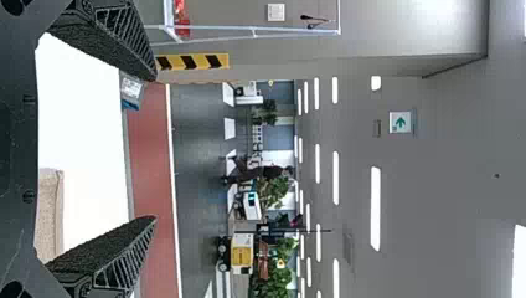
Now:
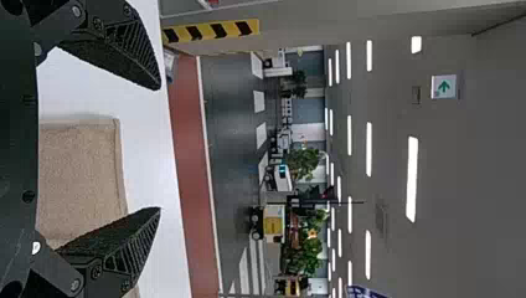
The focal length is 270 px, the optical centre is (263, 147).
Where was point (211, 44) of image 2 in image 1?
[181, 74]
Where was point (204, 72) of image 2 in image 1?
[173, 100]
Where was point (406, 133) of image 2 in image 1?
[369, 163]
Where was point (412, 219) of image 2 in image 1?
[377, 249]
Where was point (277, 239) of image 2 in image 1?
[244, 270]
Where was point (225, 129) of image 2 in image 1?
[193, 156]
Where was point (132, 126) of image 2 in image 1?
[79, 174]
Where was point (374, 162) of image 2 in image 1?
[340, 190]
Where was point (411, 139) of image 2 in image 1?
[373, 170]
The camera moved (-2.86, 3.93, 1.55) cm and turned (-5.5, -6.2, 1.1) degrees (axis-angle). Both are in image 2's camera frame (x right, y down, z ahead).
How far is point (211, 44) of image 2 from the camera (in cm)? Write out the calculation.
Match in image 1: (181, 74)
Lens distortion: small
Without the rotation = (181, 74) rotated by (5.5, 6.2, -1.1) degrees = (208, 49)
Shift in y = 49 - 44 = 5 px, too small to triangulate
Depth by eye ≈ 228.5 cm
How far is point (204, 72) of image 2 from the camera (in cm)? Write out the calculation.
Match in image 1: (173, 100)
Lens distortion: small
Without the rotation = (173, 100) rotated by (5.5, 6.2, -1.1) degrees = (202, 76)
Shift in y = 76 - 72 = 4 px, too small to triangulate
Depth by eye ≈ 320.5 cm
